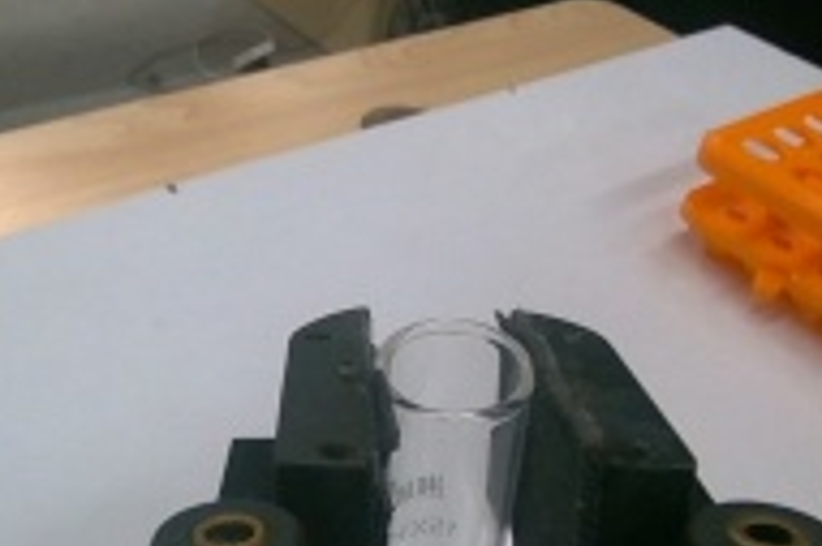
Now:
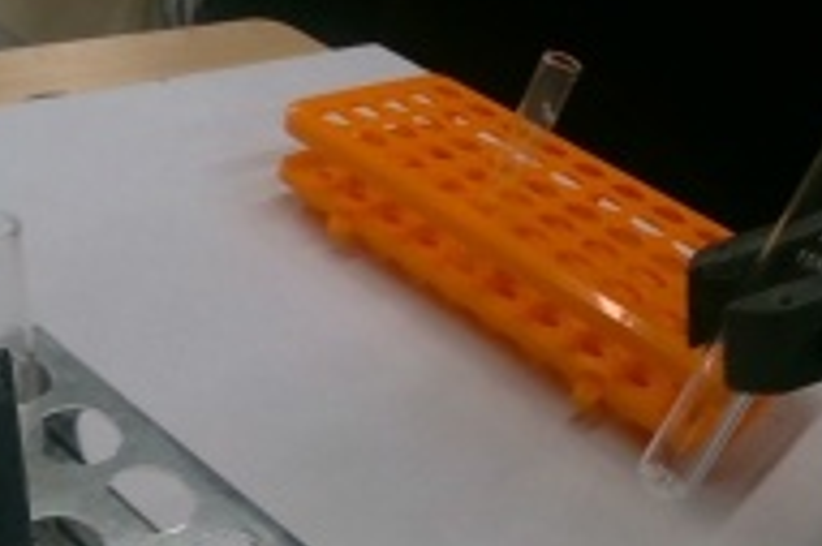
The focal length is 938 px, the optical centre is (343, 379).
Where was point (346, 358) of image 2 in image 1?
[804, 460]
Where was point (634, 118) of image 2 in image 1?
out of view
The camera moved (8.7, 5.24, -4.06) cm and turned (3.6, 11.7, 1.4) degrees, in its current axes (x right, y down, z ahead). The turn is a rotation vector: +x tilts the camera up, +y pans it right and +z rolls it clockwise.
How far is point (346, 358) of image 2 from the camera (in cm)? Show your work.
Match in image 1: (804, 460)
Lens distortion: small
Without the rotation = (804, 460) rotated by (-3.6, -11.7, -1.4) degrees = (590, 503)
Disparity in x = 590 - 346 = 244 px
Pixels from centre = 590 - 343 = 247 px
Depth = (focal length × move right - pixels from centre × move ahead) / disparity = (938 × 8.7 - 247 × (-4.06)) / 244 = (8160.6 - (-1002.82)) / 244 = 9163.42 / 244 = 37.6 cm
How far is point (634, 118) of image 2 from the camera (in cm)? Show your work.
Match in image 1: out of view, so can't triangulate
Estimated depth ≈ 116.2 cm
